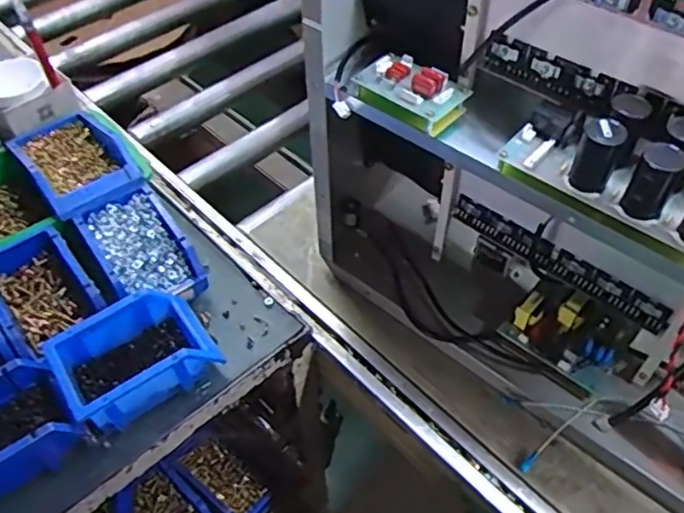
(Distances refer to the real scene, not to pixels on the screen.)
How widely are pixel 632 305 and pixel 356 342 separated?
312mm

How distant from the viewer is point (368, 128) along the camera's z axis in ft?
2.438

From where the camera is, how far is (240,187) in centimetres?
125.0

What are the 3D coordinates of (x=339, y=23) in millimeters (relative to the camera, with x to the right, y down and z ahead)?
(-3, -217, 582)

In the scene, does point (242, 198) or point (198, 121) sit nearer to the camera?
point (198, 121)

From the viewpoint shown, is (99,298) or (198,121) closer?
(99,298)

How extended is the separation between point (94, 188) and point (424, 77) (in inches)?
17.23

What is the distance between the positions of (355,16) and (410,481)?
885 mm

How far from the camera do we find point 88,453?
634 mm

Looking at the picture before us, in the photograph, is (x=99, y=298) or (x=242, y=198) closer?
(x=99, y=298)

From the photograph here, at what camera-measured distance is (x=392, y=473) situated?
1203 mm

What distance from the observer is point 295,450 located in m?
1.034

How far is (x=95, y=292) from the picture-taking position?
699mm

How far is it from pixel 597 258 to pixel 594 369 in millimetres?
121

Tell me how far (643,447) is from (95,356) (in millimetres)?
580

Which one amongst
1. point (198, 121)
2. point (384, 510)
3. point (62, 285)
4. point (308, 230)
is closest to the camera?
point (62, 285)

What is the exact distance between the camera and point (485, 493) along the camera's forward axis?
2.117 feet

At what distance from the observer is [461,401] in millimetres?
718

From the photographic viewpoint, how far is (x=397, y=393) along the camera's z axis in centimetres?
71.8

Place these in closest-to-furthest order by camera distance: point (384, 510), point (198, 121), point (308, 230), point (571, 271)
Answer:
point (571, 271), point (308, 230), point (198, 121), point (384, 510)

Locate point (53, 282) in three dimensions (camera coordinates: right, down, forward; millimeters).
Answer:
(-335, 30, 733)

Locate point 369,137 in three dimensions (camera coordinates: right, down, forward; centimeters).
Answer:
(3.3, -14.3, 75.1)

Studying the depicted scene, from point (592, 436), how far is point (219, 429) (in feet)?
2.166
